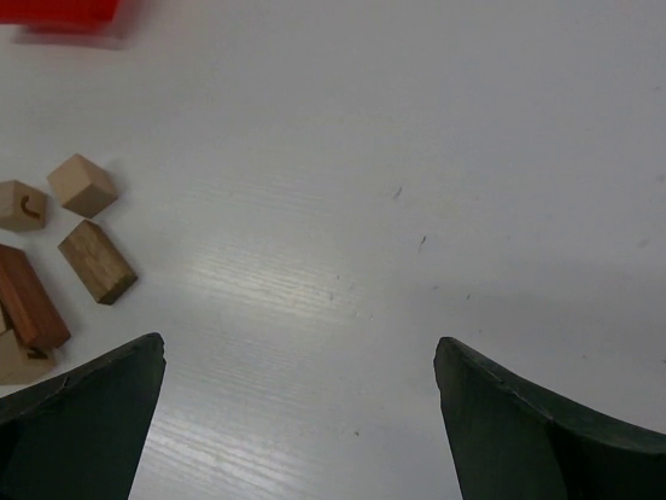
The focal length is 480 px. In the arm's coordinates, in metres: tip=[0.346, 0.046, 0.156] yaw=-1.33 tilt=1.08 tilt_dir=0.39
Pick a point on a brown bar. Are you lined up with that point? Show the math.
Brown bar: pixel (97, 260)
Spot straight below the gripper: (372, 361)
Error right in the image ≈ -0.190 m
Error up in the image ≈ 0.070 m
Image right, in the arm's axes = (cos(yaw), sin(yaw)) = (cos(-1.33), sin(-1.33)) = (0.238, -0.971)
Image up, in the arm's axes = (-sin(yaw), cos(yaw)) = (0.971, 0.238)
Move = error right · image right + error up · image up = -0.190 · (0.238, -0.971) + 0.070 · (0.971, 0.238) = (0.023, 0.201) m
New position = tip + move = (0.346, 0.046) + (0.023, 0.201) = (0.369, 0.247) m
Length of the move = √(0.023² + 0.201²) = 0.202 m
Lined up (within 0.02 m)? 0.202 ≥ 0.02, so no
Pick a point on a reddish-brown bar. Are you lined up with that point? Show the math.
Reddish-brown bar: pixel (23, 294)
Spot straight below the gripper: (372, 361)
Error right in the image ≈ -0.242 m
Error up in the image ≈ 0.046 m
Image right, in the arm's axes = (cos(yaw), sin(yaw)) = (cos(-1.33), sin(-1.33)) = (0.238, -0.971)
Image up, in the arm's axes = (-sin(yaw), cos(yaw)) = (0.971, 0.238)
Move = error right · image right + error up · image up = -0.242 · (0.238, -0.971) + 0.046 · (0.971, 0.238) = (-0.013, 0.246) m
New position = tip + move = (0.346, 0.046) + (-0.013, 0.246) = (0.333, 0.292) m
Length of the move = √((-0.013)² + 0.246²) = 0.246 m
Lined up (within 0.02 m)? 0.246 ≥ 0.02, so no
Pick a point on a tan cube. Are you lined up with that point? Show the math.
Tan cube: pixel (80, 184)
Spot straight below the gripper: (372, 361)
Error right in the image ≈ -0.195 m
Error up in the image ≈ 0.120 m
Image right, in the arm's axes = (cos(yaw), sin(yaw)) = (cos(-1.33), sin(-1.33)) = (0.238, -0.971)
Image up, in the arm's axes = (-sin(yaw), cos(yaw)) = (0.971, 0.238)
Move = error right · image right + error up · image up = -0.195 · (0.238, -0.971) + 0.120 · (0.971, 0.238) = (0.070, 0.218) m
New position = tip + move = (0.346, 0.046) + (0.070, 0.218) = (0.416, 0.264) m
Length of the move = √(0.070² + 0.218²) = 0.229 m
Lined up (within 0.02 m)? 0.229 ≥ 0.02, so no
